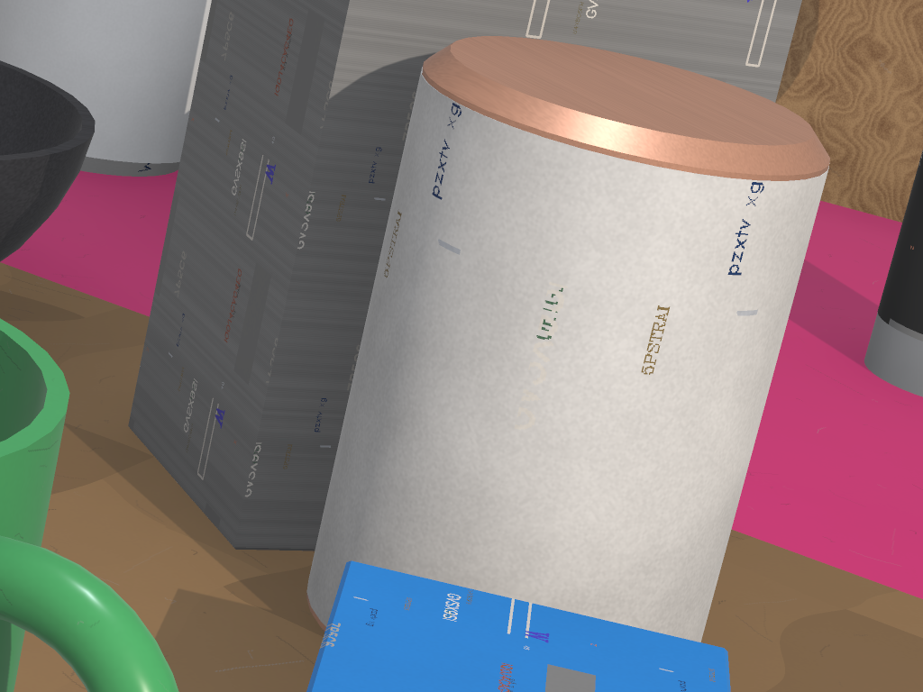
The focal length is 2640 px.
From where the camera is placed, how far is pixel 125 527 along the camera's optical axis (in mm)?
514

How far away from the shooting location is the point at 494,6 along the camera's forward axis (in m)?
0.497

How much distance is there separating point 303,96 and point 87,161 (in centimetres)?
27.0

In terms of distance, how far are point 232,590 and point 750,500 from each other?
162 millimetres

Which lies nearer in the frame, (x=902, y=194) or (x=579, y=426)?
(x=579, y=426)

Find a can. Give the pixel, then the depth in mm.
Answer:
(571, 332), 441 mm

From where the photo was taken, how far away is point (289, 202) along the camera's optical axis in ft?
1.644

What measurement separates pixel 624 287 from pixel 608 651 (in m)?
0.060

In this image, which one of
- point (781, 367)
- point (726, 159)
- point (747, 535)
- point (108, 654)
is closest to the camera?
point (108, 654)

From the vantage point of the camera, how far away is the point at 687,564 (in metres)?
0.465

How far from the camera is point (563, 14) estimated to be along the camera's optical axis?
1.655ft

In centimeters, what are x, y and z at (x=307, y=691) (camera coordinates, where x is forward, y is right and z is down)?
(39.4, -2.3, 5.2)

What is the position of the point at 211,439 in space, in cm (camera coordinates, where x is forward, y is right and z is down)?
(52.7, -5.0, 1.9)

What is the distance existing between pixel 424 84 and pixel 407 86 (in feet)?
0.121

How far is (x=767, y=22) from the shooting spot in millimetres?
526

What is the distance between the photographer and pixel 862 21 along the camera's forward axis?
0.932 m

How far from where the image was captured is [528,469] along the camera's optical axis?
44.9cm

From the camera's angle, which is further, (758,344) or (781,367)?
(781,367)
